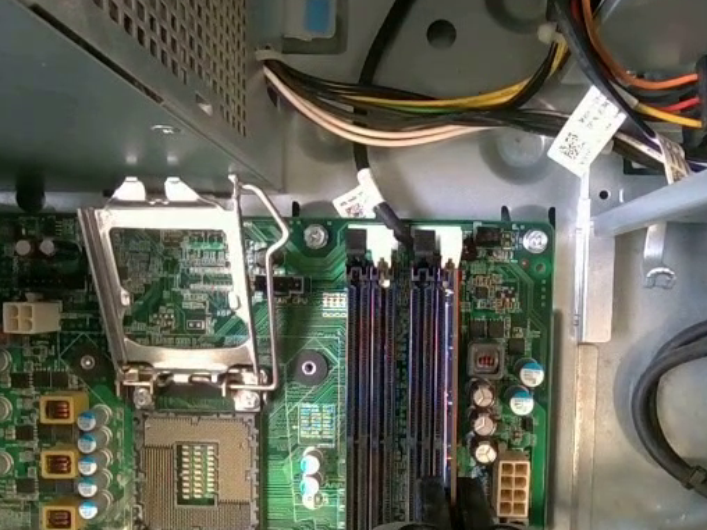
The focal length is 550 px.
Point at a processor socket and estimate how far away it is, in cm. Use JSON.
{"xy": [191, 472], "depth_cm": 18.6}
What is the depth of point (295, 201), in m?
0.19
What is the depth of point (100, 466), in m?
0.18
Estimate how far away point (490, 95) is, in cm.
17.9
